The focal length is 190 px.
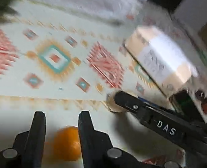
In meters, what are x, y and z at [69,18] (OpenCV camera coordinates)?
(-0.063, -0.130, 0.351)

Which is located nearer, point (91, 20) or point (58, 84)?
point (58, 84)

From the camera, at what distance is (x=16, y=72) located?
216 mm

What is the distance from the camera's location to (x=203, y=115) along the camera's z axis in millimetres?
403

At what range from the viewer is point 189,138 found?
0.150 metres

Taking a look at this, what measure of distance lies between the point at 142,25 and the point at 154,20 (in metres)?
0.125

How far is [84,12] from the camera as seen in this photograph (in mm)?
369

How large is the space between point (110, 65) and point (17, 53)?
157 millimetres

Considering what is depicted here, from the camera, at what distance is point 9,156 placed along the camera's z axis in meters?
0.068

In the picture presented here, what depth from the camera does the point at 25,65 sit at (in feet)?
0.750

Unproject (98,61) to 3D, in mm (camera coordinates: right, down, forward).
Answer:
(-8, -38, 312)

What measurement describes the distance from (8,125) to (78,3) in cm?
28.5

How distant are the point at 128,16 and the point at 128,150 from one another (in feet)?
1.262

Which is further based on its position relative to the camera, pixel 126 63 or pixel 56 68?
pixel 126 63

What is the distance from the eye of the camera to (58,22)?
0.321 m

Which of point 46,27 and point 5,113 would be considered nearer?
point 5,113

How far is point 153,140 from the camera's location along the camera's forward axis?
0.272 m
